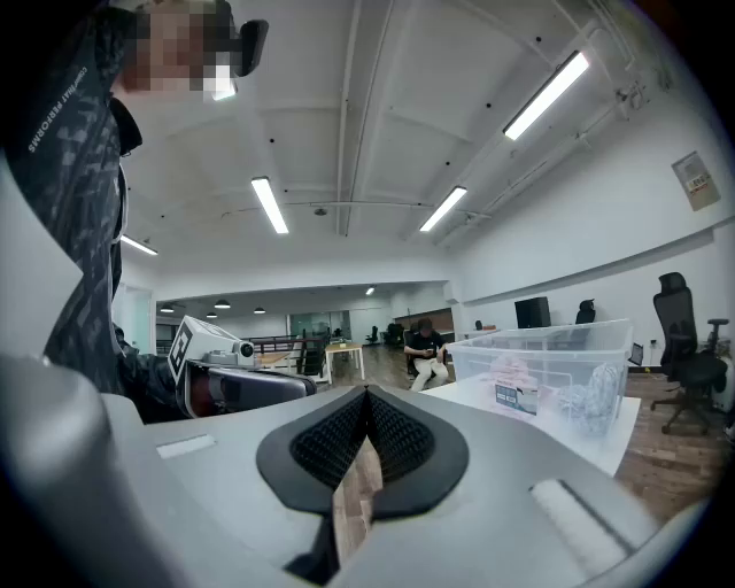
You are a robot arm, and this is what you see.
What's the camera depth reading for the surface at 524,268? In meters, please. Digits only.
2.43
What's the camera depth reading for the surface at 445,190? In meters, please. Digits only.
2.74
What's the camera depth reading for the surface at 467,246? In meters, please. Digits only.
3.73
